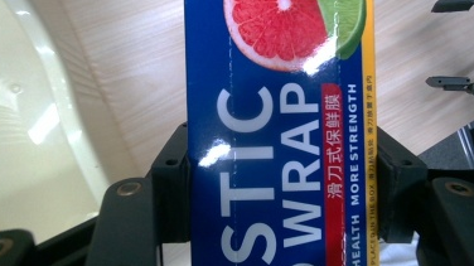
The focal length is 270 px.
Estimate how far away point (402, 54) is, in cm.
38.6
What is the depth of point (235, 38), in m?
0.08
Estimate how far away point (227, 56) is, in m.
0.08
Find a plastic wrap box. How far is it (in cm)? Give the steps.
Pixel: (277, 146)
Opposite edges: (188, 123), (374, 118)
Apparent size = sqrt((374 - 188)**2 + (123 - 118)**2) = 186 px
True size ~ 5.4 cm
Depth = focal length * true size / apparent size = 270 * 5.4 / 186 = 7.8 cm
